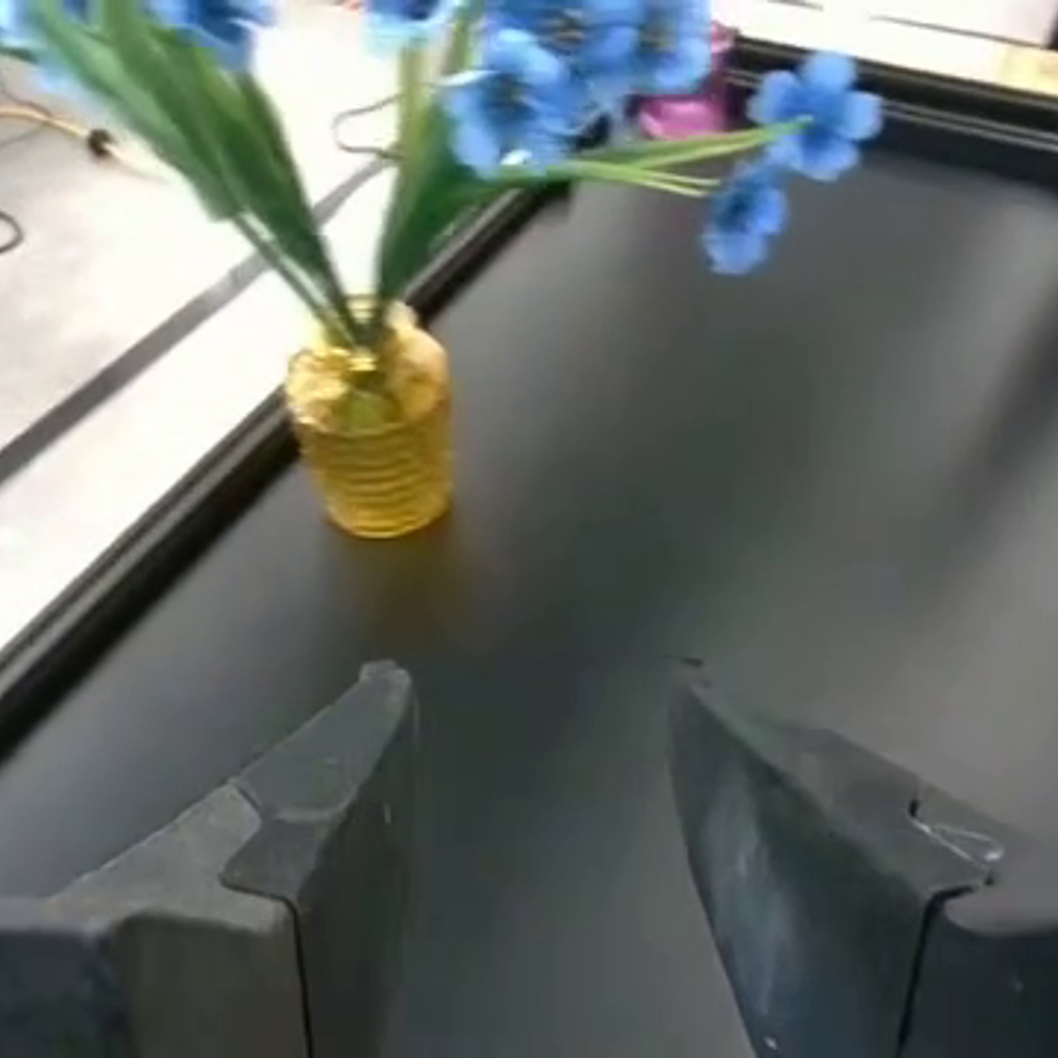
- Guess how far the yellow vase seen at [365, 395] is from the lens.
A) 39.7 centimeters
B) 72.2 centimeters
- A
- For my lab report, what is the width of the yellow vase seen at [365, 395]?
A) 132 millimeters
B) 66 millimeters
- B
